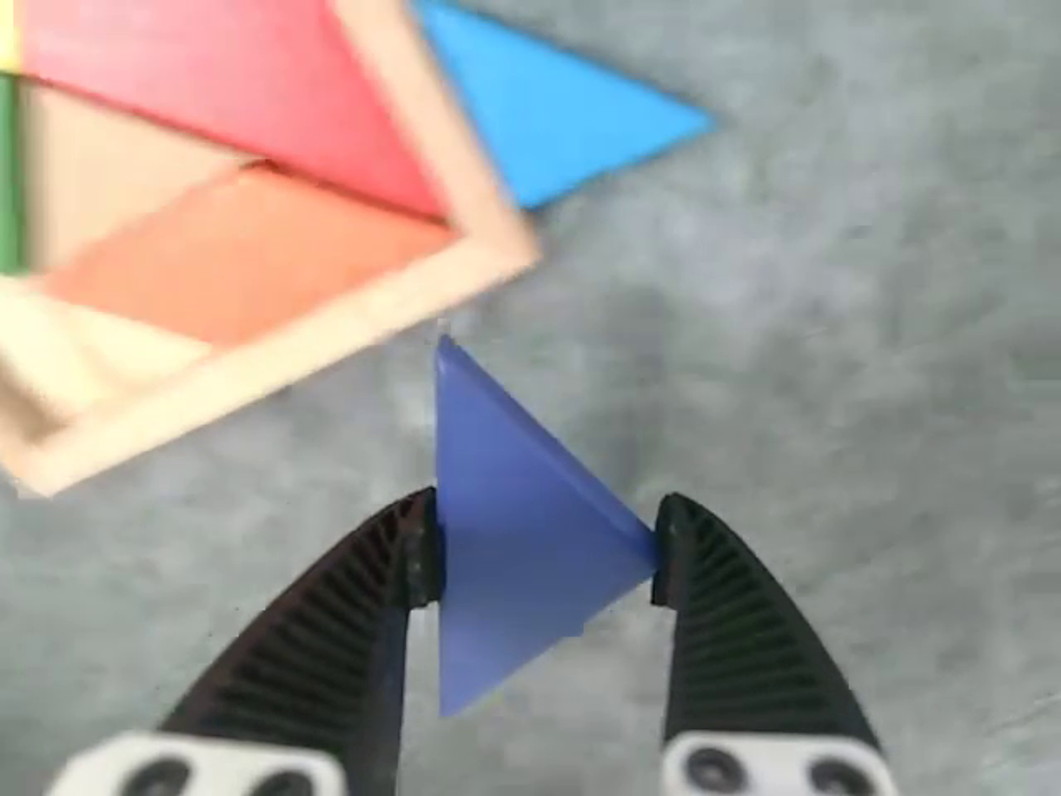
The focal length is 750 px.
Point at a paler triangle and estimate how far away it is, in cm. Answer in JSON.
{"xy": [556, 101], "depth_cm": 11.9}
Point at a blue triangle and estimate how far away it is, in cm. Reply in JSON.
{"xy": [498, 481], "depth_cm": 11.3}
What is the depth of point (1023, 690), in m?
0.188
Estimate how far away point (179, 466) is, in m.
0.162
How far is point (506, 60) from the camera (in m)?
0.116
